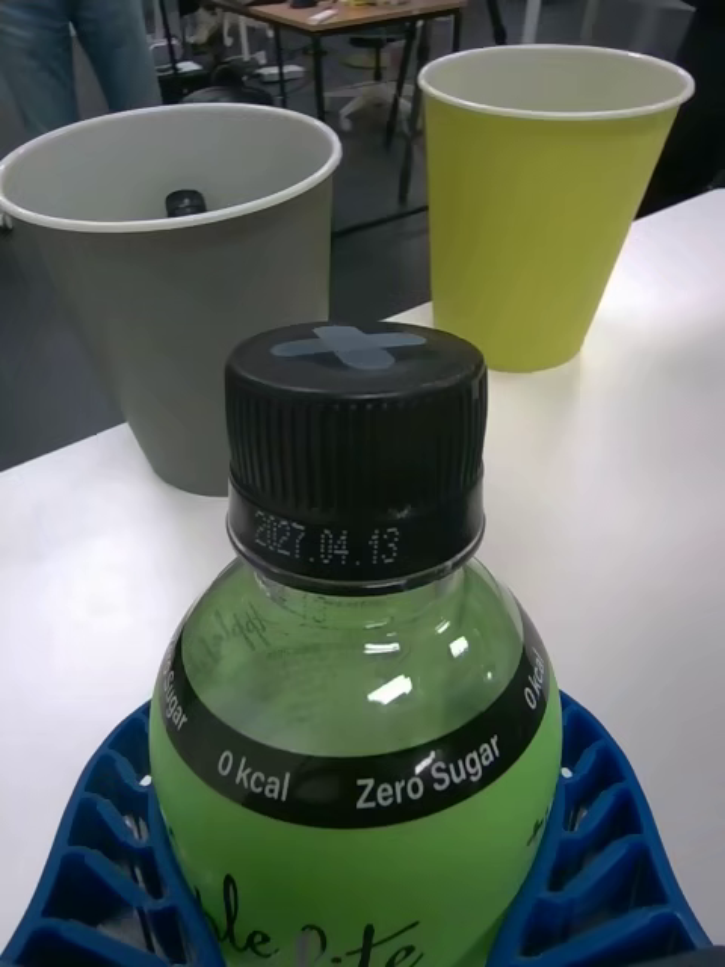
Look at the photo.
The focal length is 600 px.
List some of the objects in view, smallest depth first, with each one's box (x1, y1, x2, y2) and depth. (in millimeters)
gray paper cup: [0, 104, 341, 496]; 294 mm
yellow paper cup: [420, 45, 693, 372]; 417 mm
wooden table: [211, 0, 465, 130]; 1876 mm

